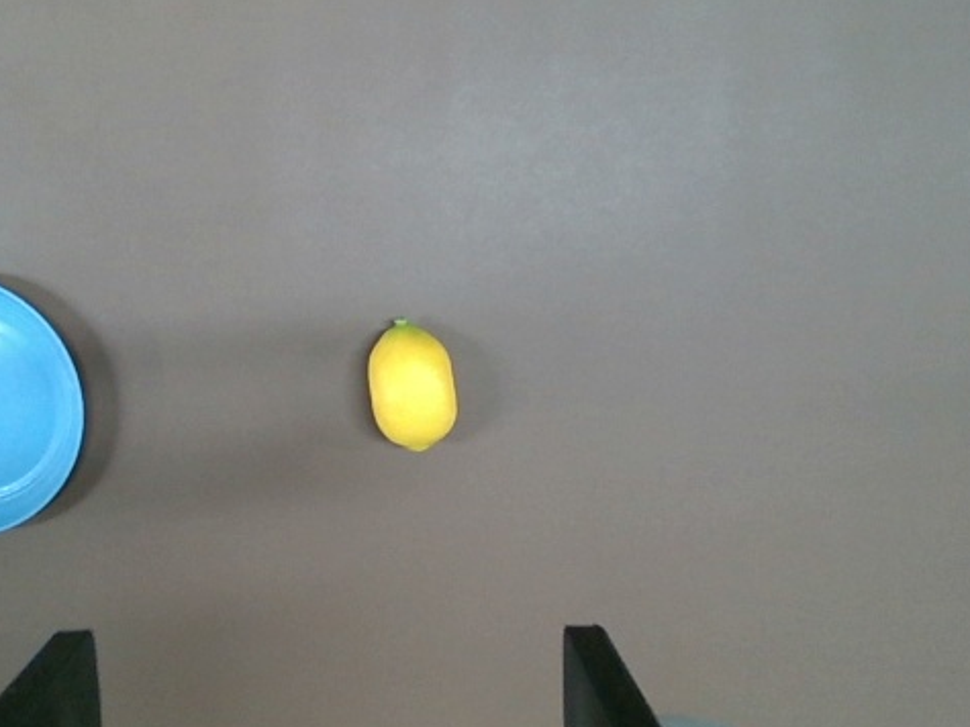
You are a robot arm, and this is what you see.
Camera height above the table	57.4 centimetres
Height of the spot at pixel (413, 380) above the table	5.6 centimetres
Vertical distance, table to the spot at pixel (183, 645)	0.0 centimetres
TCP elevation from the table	42.0 centimetres
